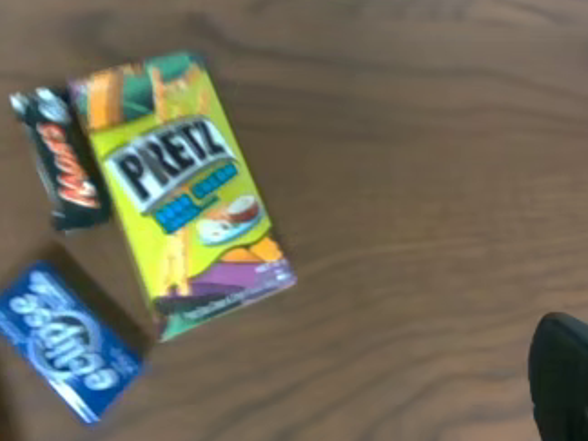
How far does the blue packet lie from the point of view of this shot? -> 28.3 centimeters.
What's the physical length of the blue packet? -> 7.4 centimeters.
